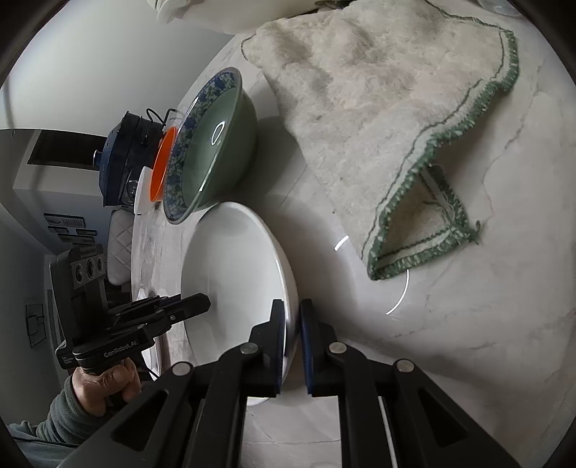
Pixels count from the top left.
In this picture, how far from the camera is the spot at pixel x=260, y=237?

The spot at pixel x=260, y=237 sits about 15.0 cm away.

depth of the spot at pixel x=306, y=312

I'd estimate 10.8 cm.

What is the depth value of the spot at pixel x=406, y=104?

Estimated at 7.0 cm.

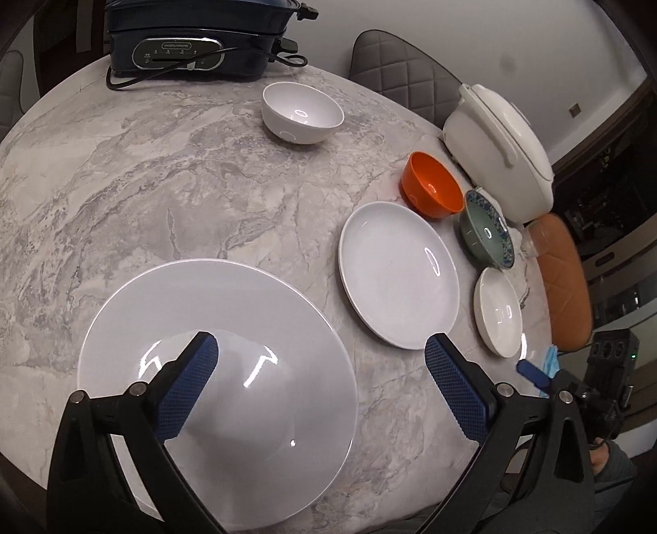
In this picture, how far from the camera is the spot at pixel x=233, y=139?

The spot at pixel x=233, y=139 sits about 27.1 cm away.

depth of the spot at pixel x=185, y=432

I'd estimate 14.2 cm.

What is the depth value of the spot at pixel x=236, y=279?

Estimated at 18.7 cm.

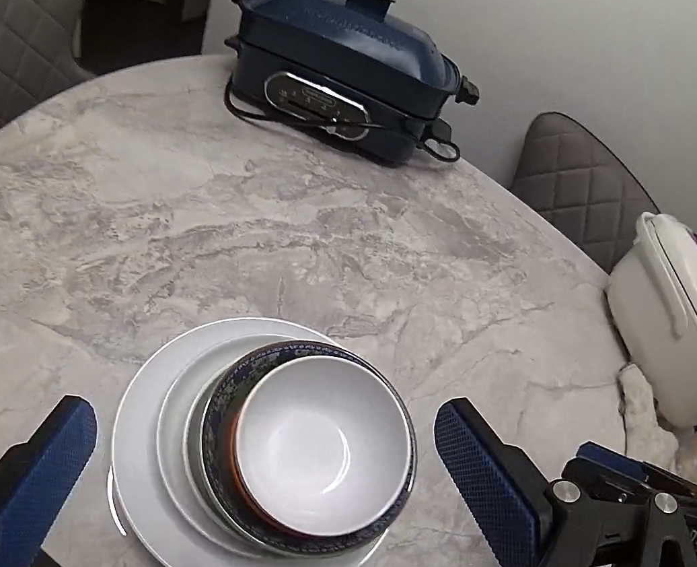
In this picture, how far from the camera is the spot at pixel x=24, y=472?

The spot at pixel x=24, y=472 sits about 6.2 cm away.

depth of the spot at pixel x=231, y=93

I'd estimate 56.5 cm.

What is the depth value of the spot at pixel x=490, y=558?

Estimated at 31.2 cm.

